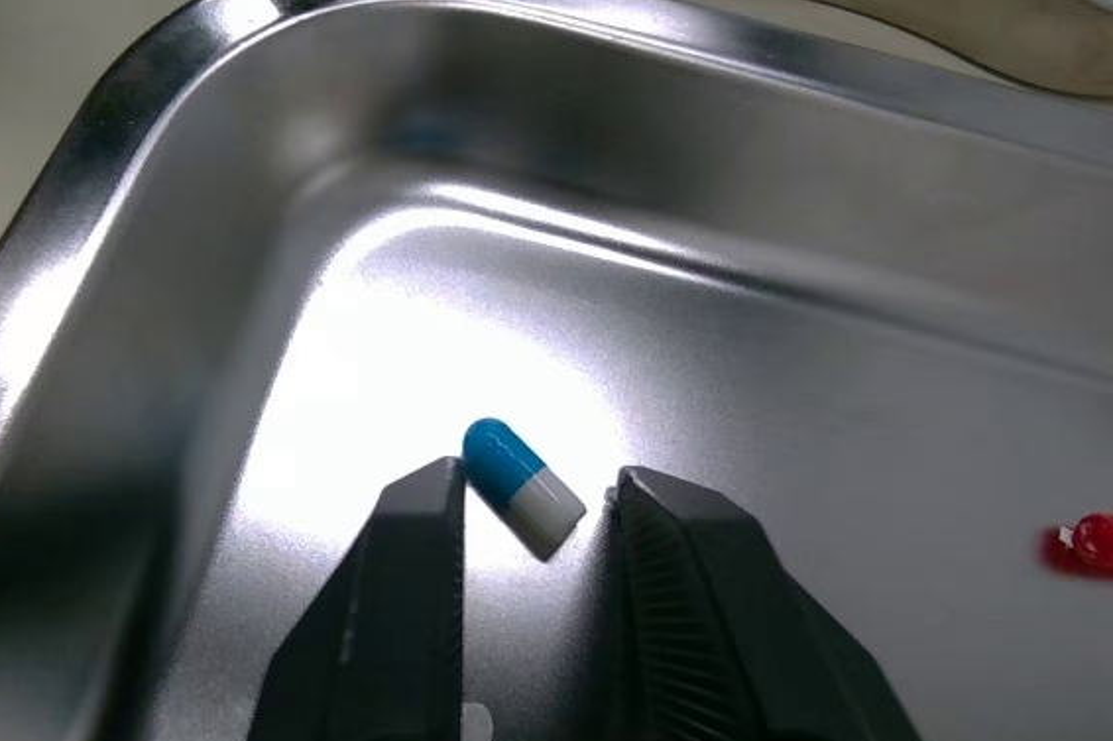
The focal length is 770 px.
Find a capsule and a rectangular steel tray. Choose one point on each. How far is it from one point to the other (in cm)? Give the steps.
Capsule: pixel (512, 478), depth ≈ 10.2 cm
Rectangular steel tray: pixel (386, 199), depth ≈ 11.5 cm
Gap across the image ≈ 4.5 cm
Depth gap = 11.5 - 10.2 = 1.3 cm
Straight-line distance = sqrt(gap across the image^2 + depth gap^2) = sqrt(4.5^2 + 1.3^2) = 4.7 cm
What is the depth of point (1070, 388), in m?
0.12
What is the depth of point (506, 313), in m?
0.11
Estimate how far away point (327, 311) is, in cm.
11.0
